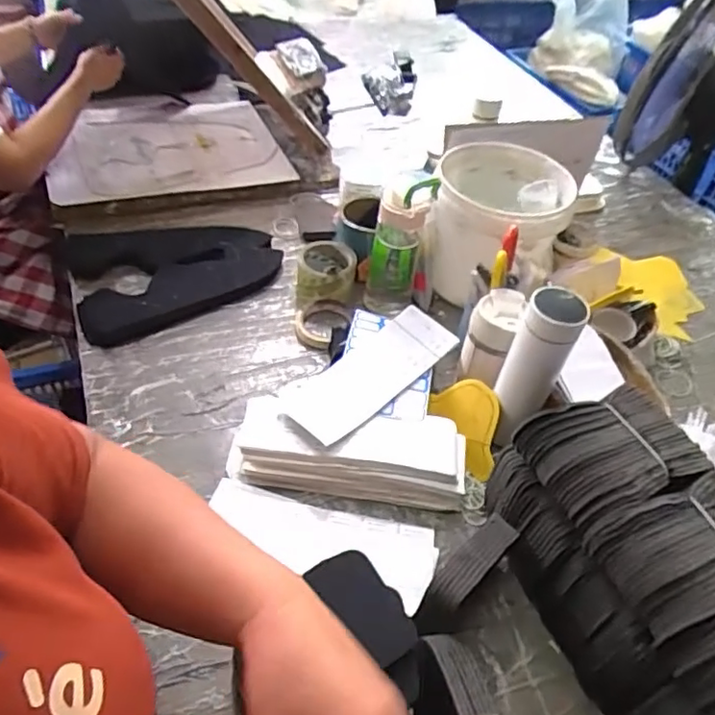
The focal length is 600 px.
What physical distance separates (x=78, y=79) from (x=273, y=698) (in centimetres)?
104.7

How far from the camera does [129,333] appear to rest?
84.9 cm

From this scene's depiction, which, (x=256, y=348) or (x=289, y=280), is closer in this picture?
(x=256, y=348)

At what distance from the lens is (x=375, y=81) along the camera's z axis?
124.2cm

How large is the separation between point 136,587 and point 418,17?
1893mm

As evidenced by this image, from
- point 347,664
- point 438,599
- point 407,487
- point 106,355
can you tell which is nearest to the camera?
point 347,664

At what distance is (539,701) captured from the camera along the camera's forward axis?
0.587 m

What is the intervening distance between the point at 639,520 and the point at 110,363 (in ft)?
2.176

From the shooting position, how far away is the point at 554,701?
0.588 m

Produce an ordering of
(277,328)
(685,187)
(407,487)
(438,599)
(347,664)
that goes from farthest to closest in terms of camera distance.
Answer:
(685,187) > (277,328) > (407,487) > (438,599) > (347,664)

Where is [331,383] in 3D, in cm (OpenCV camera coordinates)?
(-3.4, 3.4, 77.9)

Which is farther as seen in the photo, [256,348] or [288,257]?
[288,257]

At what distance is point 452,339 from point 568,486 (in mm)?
295

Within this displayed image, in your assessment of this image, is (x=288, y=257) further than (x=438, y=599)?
Yes

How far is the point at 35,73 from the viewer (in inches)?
43.65

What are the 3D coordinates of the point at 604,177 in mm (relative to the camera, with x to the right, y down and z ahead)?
(546, -399, 1331)

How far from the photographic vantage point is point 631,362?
817 mm

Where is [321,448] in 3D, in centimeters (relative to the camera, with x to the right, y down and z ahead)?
(-4.2, 10.6, 70.0)

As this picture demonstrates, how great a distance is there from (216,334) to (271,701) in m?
0.625

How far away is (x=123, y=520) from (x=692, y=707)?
1.525 feet

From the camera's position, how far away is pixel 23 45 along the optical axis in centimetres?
108.6

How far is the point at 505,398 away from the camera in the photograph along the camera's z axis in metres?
0.762

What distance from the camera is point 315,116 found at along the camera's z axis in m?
1.159
